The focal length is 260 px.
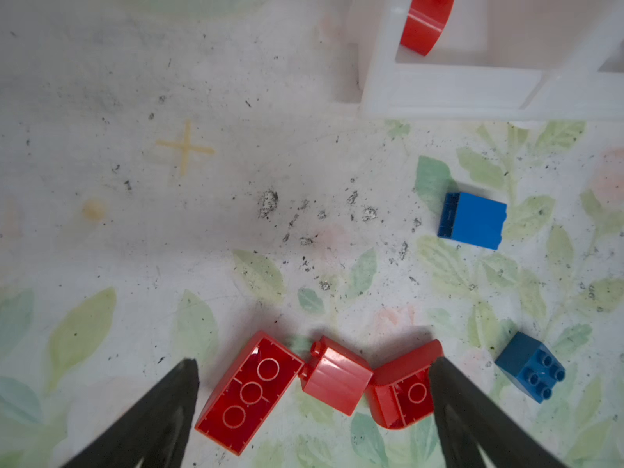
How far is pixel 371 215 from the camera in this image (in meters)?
0.180

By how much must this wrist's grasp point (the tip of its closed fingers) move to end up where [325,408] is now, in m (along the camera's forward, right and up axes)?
(0.090, 0.007, -0.066)

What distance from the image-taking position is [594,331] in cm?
21.7

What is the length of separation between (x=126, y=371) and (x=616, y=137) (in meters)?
0.392

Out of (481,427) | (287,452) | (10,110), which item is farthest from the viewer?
(287,452)

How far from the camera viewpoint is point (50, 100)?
0.483 ft

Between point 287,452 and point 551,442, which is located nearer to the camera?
point 287,452

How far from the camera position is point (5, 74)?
14.3 centimetres

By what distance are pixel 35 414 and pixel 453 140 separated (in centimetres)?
31.0

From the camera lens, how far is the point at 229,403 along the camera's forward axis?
0.156 meters

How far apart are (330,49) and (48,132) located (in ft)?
0.562

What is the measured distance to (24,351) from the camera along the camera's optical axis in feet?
0.510

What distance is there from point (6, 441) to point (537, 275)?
0.367 m

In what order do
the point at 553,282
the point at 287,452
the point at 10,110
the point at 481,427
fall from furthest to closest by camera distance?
the point at 553,282
the point at 287,452
the point at 10,110
the point at 481,427

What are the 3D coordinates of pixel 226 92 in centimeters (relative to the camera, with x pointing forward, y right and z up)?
(16.0, -5.2, 8.2)

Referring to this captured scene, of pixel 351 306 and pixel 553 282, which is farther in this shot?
pixel 553 282

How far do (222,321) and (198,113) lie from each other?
0.122 metres

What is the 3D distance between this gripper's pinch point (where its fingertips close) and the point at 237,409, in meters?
0.089

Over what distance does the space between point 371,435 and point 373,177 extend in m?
0.174

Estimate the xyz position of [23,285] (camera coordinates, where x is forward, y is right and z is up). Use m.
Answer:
(0.153, -0.163, -0.027)

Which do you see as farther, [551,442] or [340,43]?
[551,442]

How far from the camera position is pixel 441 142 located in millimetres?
184

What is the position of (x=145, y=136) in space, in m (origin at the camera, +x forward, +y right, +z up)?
(0.156, -0.098, 0.054)

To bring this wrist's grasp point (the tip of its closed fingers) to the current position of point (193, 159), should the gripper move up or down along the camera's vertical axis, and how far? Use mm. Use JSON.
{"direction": "up", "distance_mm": 91}

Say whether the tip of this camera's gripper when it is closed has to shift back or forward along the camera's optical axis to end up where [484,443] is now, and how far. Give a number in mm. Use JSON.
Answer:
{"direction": "back", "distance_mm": 28}

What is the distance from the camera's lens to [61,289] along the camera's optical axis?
6.13 inches

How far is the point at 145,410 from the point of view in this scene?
0.072 metres
